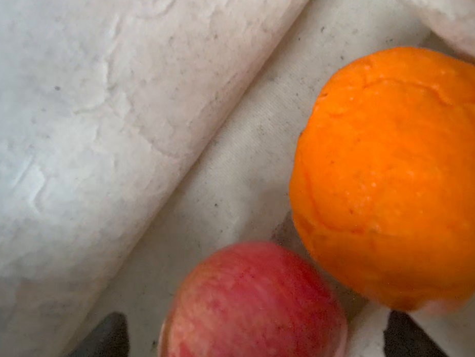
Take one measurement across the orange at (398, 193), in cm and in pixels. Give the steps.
Actual span ≈ 6.5 cm
Edges: (351, 289), (464, 62)
Apparent span = √((464 - 351)² + (289 - 62)²) = 254 px
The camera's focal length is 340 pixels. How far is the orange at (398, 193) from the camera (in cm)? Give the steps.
Distance = focal length × actual span / apparent span = 340 × 6.5 / 254 = 8.7 cm
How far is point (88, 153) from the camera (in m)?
0.10
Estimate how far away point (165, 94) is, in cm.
10.5
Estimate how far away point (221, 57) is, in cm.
11.0
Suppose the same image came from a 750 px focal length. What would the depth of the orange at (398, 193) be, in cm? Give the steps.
Distance = focal length × actual span / apparent span = 750 × 6.5 / 254 = 19.2 cm
